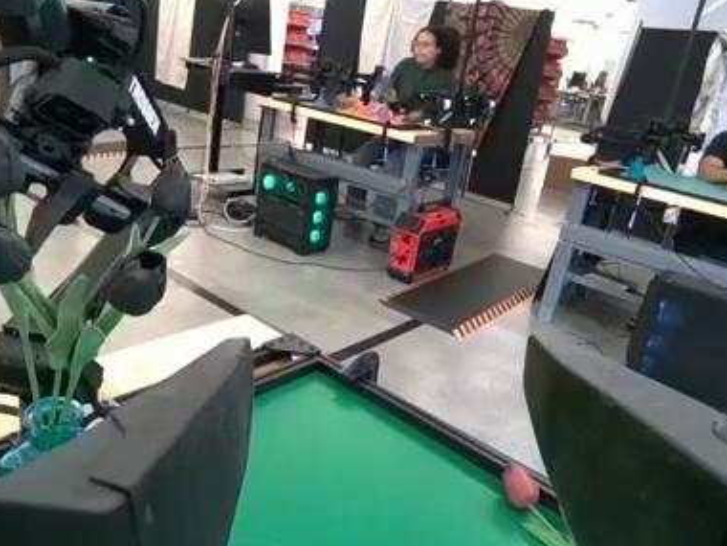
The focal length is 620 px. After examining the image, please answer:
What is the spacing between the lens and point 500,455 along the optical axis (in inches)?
29.21

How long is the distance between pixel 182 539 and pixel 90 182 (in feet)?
1.46

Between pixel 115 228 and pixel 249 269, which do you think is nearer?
pixel 115 228

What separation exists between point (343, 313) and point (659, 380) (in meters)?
1.48

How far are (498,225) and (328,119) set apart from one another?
2075 mm

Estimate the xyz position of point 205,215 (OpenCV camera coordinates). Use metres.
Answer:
(-1.078, -0.392, 4.177)

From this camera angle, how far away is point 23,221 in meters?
0.46

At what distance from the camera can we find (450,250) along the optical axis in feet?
12.65

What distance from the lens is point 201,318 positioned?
2.82 metres

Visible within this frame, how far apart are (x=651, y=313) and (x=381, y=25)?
2759 mm

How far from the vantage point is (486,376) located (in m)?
2.74

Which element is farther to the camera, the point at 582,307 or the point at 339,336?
the point at 582,307

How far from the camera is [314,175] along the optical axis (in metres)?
3.75

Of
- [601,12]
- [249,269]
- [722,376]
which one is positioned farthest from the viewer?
[601,12]

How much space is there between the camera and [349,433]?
754 millimetres

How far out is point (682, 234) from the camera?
306.5 centimetres

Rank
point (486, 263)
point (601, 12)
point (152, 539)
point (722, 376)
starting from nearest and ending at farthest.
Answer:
1. point (152, 539)
2. point (722, 376)
3. point (486, 263)
4. point (601, 12)

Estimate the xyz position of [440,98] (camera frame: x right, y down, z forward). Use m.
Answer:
(0.468, -1.066, 3.817)

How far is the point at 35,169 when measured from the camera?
0.44 metres

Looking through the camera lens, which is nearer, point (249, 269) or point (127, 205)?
point (127, 205)

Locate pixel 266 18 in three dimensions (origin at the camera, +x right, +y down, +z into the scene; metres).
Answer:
(-0.655, -1.719, 4.124)

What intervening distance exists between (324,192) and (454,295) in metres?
0.99

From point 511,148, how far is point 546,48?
2.735 feet
